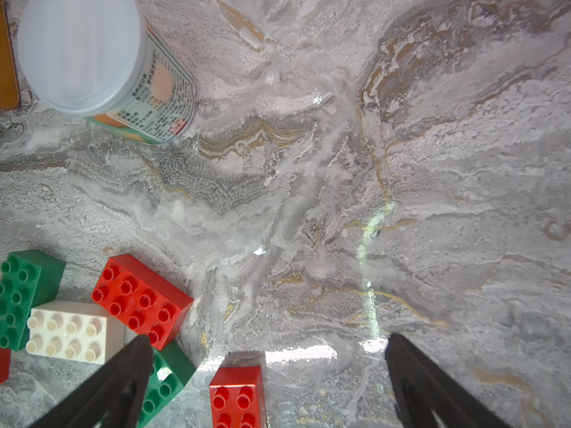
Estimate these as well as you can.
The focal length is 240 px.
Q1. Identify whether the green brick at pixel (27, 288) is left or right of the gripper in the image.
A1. I'm going with left.

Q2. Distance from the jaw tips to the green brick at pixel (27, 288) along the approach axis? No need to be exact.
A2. That'd be 7 cm.

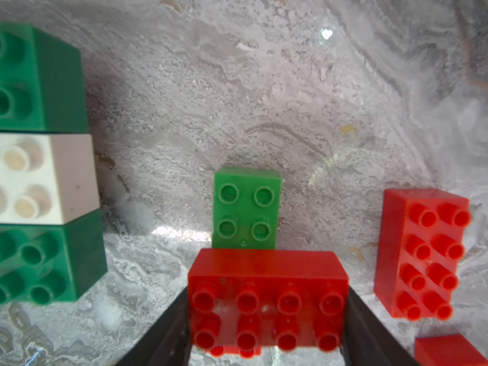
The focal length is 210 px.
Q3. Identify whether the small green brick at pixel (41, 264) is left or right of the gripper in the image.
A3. I'm going with left.

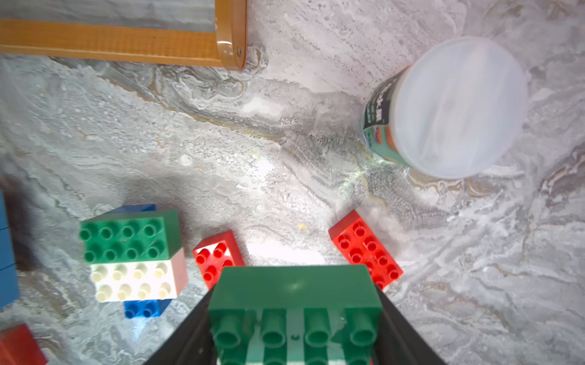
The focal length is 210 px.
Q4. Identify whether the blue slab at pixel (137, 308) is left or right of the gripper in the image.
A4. I'm going with left.

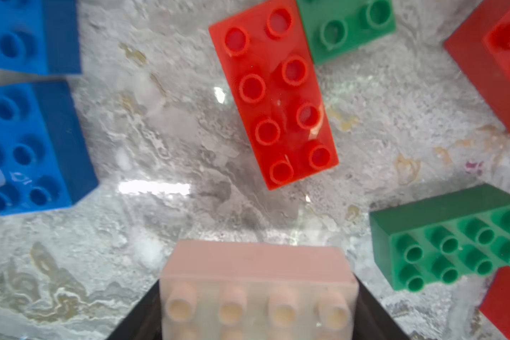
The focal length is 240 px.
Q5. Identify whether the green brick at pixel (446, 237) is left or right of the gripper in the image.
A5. I'm going with right.

